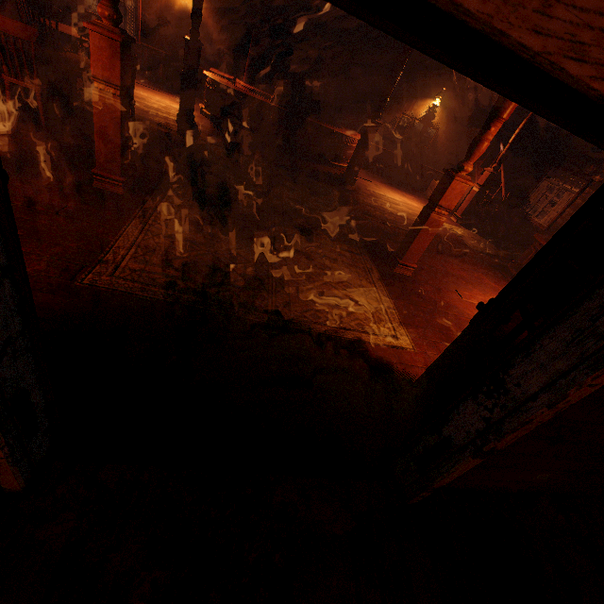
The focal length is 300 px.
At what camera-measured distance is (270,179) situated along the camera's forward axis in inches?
250

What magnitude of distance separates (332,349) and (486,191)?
1002 cm

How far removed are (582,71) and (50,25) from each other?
31.6 ft

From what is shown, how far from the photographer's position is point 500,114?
12.4ft

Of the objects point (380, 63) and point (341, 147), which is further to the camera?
point (380, 63)

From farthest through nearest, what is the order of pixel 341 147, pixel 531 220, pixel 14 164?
1. pixel 531 220
2. pixel 341 147
3. pixel 14 164

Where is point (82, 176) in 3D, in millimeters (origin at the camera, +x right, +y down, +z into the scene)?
(-2868, -1647, 3947)

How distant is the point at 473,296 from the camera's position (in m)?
5.44

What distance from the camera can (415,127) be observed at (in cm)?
1034

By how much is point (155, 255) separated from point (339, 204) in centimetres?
459

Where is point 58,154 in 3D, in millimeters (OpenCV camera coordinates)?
(-3351, -2029, 4148)

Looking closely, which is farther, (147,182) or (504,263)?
(504,263)

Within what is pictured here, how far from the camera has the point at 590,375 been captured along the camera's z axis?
1.27 meters

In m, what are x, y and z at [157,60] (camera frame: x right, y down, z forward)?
(-4.62, -7.70, 9.64)

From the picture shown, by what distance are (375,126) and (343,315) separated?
21.0ft

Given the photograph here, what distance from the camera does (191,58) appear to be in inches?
260

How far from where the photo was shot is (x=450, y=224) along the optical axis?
9.25 meters

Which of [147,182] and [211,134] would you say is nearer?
[147,182]

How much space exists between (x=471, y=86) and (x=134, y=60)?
36.9 feet

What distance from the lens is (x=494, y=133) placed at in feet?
12.9

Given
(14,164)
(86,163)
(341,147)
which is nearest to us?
(14,164)

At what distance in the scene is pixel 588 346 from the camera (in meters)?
1.30

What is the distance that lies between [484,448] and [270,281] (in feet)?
8.49
